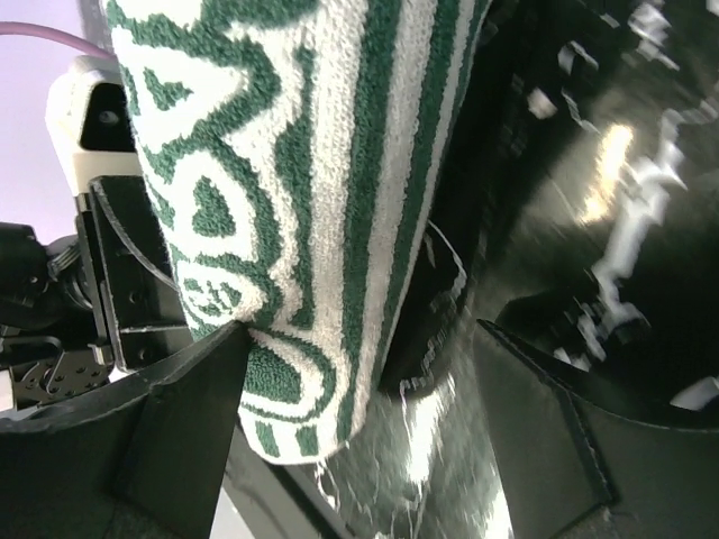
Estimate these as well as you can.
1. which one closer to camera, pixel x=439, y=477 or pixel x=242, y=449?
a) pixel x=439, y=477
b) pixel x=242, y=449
a
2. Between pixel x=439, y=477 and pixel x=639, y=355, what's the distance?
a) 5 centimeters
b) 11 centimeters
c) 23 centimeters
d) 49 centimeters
b
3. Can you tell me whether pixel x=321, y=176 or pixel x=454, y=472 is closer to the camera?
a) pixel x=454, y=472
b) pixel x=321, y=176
b
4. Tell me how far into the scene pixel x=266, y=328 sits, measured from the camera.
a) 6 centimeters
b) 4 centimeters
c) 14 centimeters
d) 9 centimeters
c
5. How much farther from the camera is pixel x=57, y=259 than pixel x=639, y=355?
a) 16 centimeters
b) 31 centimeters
a
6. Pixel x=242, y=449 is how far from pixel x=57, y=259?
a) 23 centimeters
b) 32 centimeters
a
